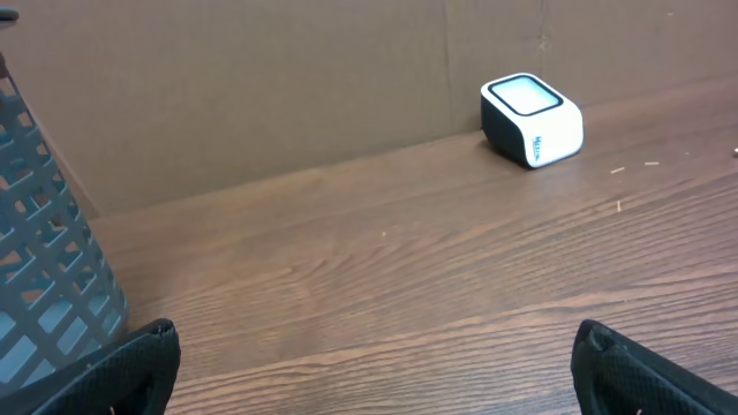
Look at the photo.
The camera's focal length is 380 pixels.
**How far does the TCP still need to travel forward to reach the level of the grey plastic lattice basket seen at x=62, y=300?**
14.2 cm.

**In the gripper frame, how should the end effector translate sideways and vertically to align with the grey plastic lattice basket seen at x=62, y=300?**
22.4 cm to the left, then 10.7 cm down.

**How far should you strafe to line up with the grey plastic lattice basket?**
22.4 cm to the left.

